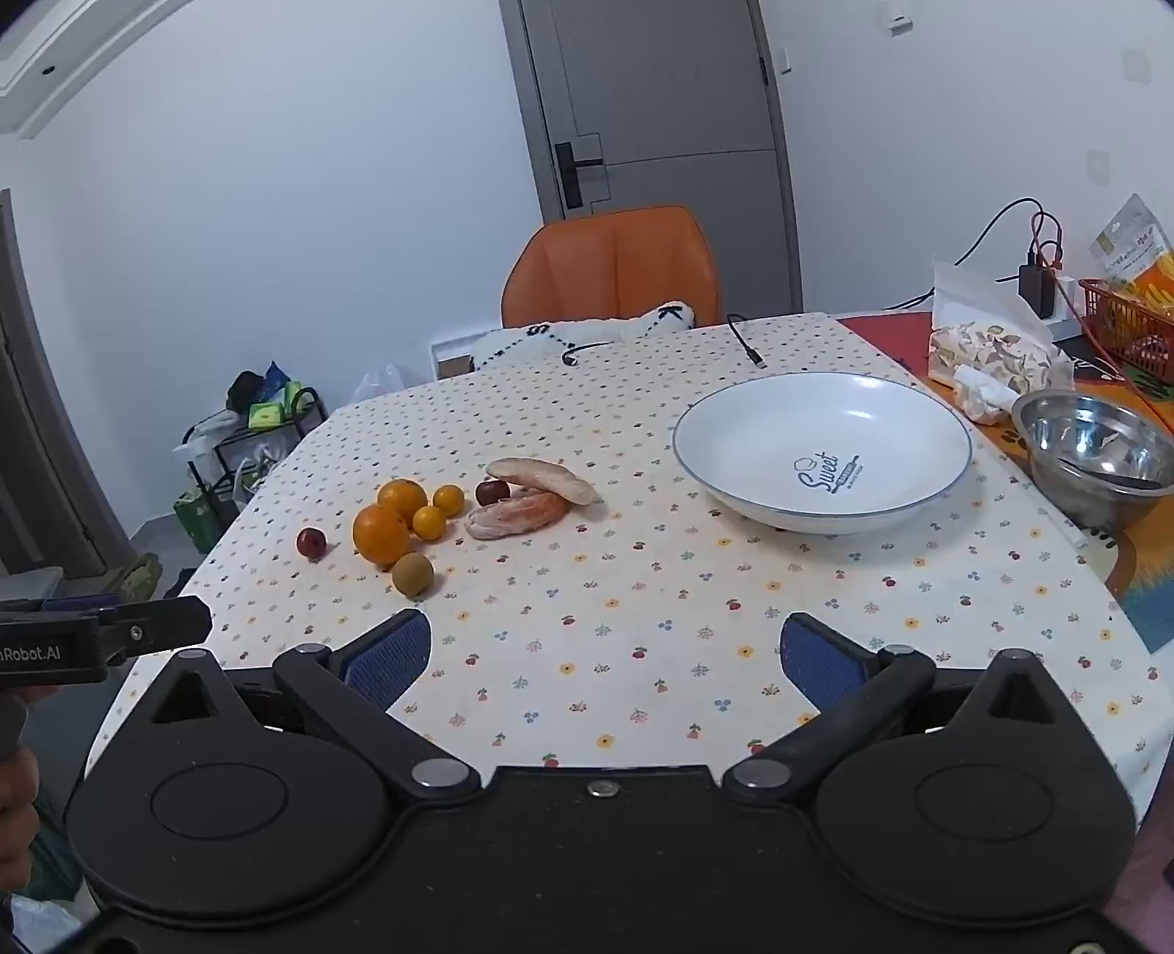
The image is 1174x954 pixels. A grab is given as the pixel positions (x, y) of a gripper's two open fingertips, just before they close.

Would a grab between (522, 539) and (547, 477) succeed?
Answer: Yes

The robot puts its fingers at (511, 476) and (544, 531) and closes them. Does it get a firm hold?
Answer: Yes

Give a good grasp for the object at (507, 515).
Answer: [[497, 487], [570, 523]]

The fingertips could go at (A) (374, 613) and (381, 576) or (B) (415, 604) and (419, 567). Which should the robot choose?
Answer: B

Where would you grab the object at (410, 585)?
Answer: [[390, 604], [443, 564]]

